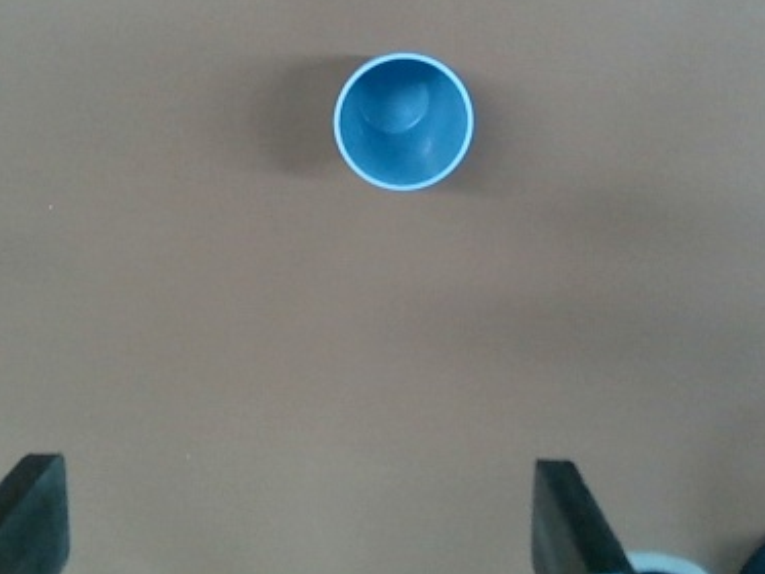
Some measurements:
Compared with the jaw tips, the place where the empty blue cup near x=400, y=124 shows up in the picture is higher.
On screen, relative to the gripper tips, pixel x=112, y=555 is lower.
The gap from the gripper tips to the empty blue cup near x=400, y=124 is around 16in.
